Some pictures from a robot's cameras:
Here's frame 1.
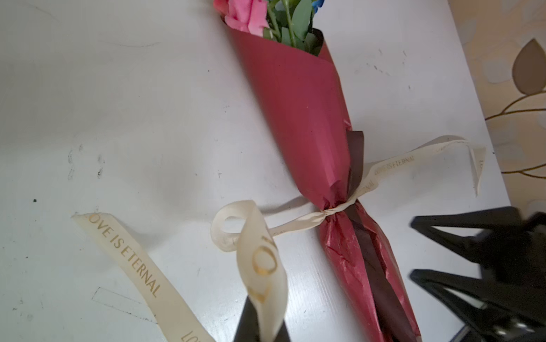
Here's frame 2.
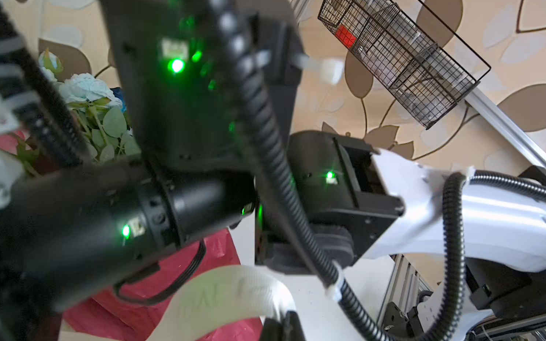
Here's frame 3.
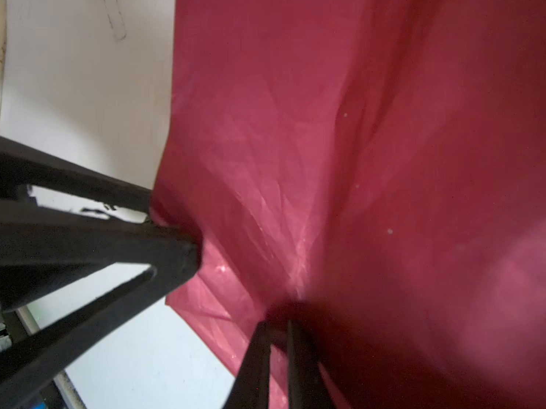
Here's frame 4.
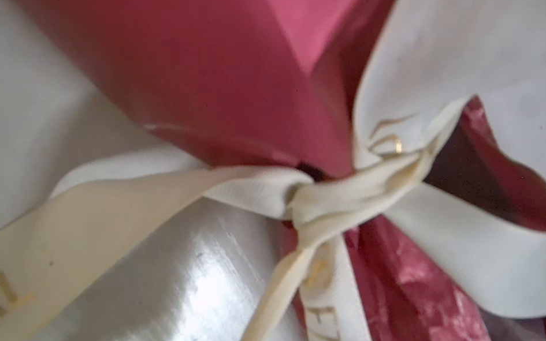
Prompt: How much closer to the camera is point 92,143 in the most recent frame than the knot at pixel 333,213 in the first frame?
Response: 0.229 m

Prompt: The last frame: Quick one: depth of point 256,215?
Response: 0.124 m

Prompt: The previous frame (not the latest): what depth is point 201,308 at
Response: 0.121 m

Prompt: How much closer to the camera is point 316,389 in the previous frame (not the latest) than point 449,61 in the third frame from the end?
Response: 0.479 m

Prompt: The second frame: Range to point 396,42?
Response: 0.551 m

